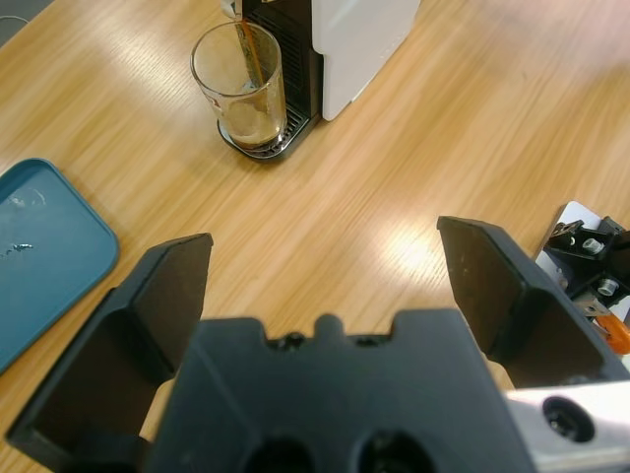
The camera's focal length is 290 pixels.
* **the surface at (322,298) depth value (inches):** 12
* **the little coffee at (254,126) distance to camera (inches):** 10
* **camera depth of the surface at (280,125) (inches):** 11
